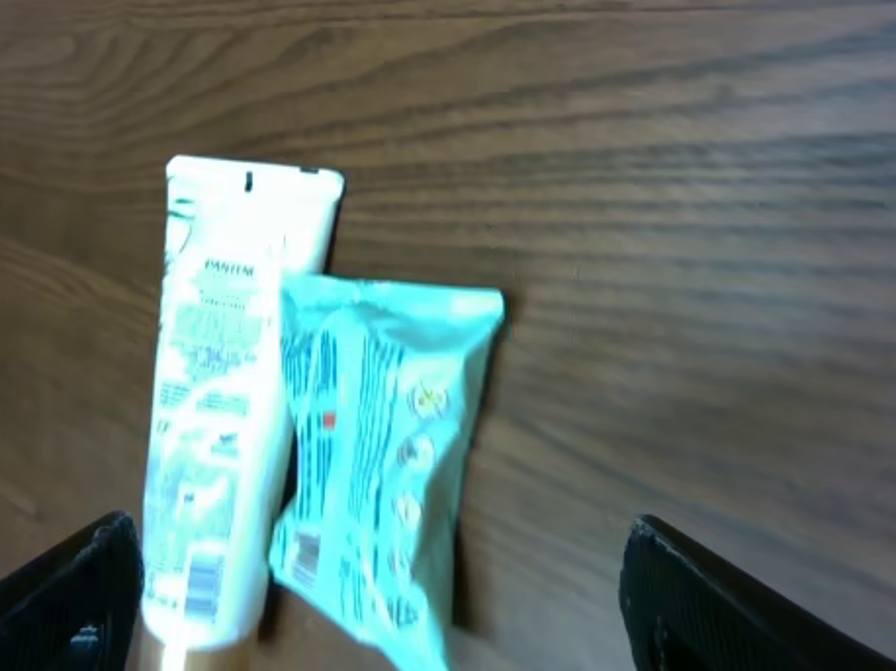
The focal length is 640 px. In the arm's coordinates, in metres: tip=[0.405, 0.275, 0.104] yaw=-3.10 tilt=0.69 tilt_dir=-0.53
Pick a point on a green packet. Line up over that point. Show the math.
Green packet: pixel (386, 339)
Going straight down, the gripper lands at: (597, 410)
Gap right in the picture ≈ -0.059 m
Gap up in the picture ≈ 0.019 m
Picture right, in the arm's axes = (cos(yaw), sin(yaw)) = (cos(-3.10), sin(-3.10)) = (-0.999, -0.042)
Picture up, in the arm's axes = (-sin(yaw), cos(yaw)) = (0.042, -0.999)
Move = gap right × picture right + gap up × picture up = -0.059 × (-0.999, -0.042) + 0.019 × (0.042, -0.999) = (0.060, -0.017) m
Target = tip + move = (0.405, 0.275) + (0.060, -0.017) = (0.465, 0.258) m
Distance to move = √(0.060² + (-0.017)²) = 0.062 m
Lined up before moving (within 0.02 m)? 0.062 ≥ 0.02, so no
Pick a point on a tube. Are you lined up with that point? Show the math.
Tube: pixel (251, 210)
Going straight down, the gripper lands at: (597, 410)
Gap right in the picture ≈ -0.129 m
Gap up in the picture ≈ 0.063 m
Picture right, in the arm's axes = (cos(yaw), sin(yaw)) = (cos(-3.10), sin(-3.10)) = (-0.999, -0.042)
Picture up, in the arm's axes = (-sin(yaw), cos(yaw)) = (0.042, -0.999)
Move = gap right × picture right + gap up × picture up = -0.129 × (-0.999, -0.042) + 0.063 × (0.042, -0.999) = (0.132, -0.058) m
Target = tip + move = (0.405, 0.275) + (0.132, -0.058) = (0.537, 0.217) m
Distance to move = √(0.132² + (-0.058)²) = 0.144 m
Lined up (within 0.02 m)? 0.144 ≥ 0.02, so no
